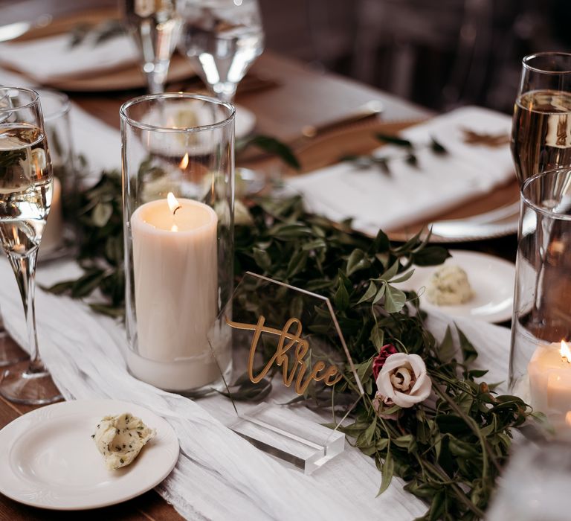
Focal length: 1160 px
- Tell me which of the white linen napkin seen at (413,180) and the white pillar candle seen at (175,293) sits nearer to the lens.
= white pillar candle
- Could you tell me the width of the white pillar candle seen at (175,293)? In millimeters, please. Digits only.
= 71
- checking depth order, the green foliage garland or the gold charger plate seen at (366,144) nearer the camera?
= green foliage garland
